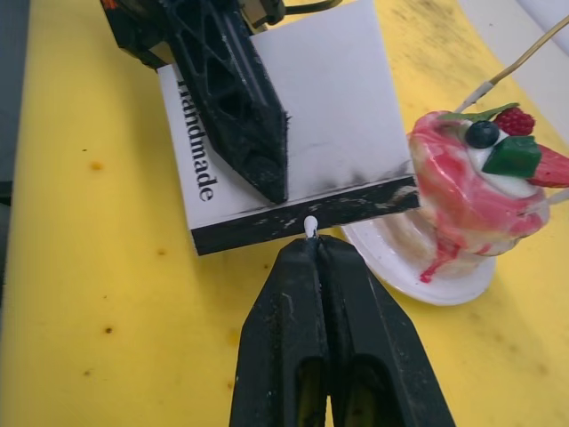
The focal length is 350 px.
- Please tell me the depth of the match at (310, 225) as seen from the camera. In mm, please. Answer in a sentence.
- The z-distance from the camera to the match at (310, 225) is 113 millimeters.
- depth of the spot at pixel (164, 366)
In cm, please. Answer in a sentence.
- The z-distance from the camera to the spot at pixel (164, 366) is 14.2 centimeters.
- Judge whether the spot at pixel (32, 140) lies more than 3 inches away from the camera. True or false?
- true
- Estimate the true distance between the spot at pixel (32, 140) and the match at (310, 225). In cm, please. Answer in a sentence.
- The straight-line distance between the spot at pixel (32, 140) and the match at (310, 225) is 15.4 centimeters.
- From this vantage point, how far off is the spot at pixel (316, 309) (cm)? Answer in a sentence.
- In this image, the depth of the spot at pixel (316, 309) is roughly 6.7 centimeters.
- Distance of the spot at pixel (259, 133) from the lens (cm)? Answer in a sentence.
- The spot at pixel (259, 133) sits 11.7 centimeters from the camera.
